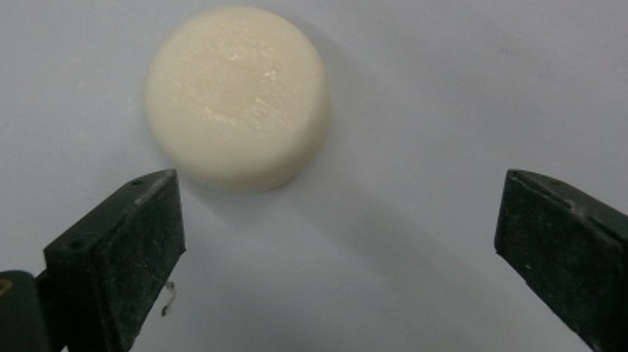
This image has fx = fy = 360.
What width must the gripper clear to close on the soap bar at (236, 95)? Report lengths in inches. Approx. 2.4 inches.
